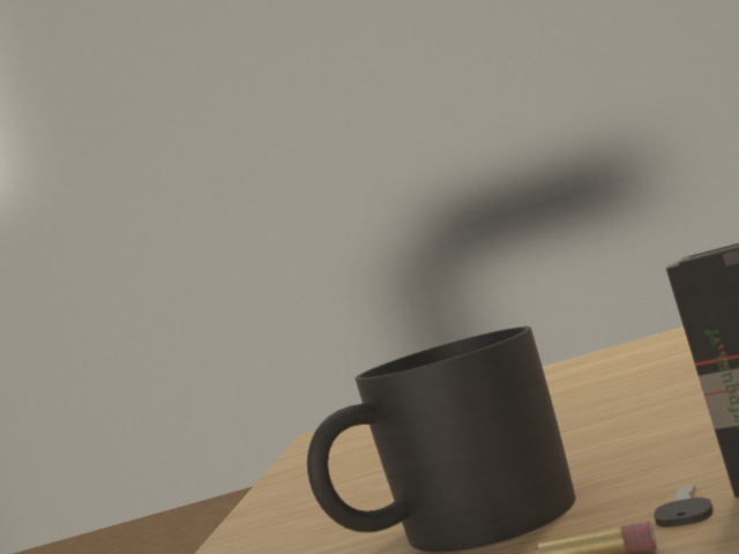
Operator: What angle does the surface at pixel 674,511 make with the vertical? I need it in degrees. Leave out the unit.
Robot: 88
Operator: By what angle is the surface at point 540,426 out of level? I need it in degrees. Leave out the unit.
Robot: 88
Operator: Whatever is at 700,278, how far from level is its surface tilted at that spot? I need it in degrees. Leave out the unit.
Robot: 90
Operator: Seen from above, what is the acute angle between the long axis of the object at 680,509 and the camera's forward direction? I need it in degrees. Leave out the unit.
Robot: 23
